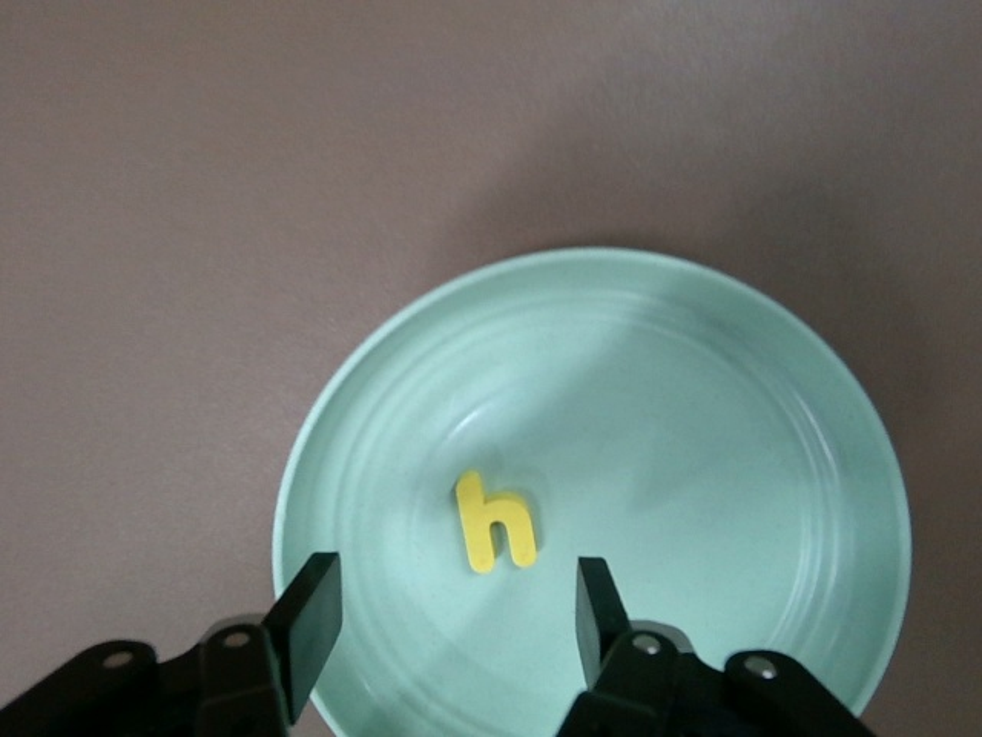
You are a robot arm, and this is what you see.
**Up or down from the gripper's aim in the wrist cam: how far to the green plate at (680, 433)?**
In the tool frame, the up-or-down offset from the tool line to the green plate is 3.9 cm up.

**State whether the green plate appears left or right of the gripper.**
To reach the green plate, the hand has to go right.

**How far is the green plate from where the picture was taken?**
In camera coordinates, the green plate has a depth of 20.2 cm.

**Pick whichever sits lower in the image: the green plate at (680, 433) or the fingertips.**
In the image, the fingertips appear lower than the green plate at (680, 433).

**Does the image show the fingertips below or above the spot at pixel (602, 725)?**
The fingertips appear above the spot at pixel (602, 725) in the image.

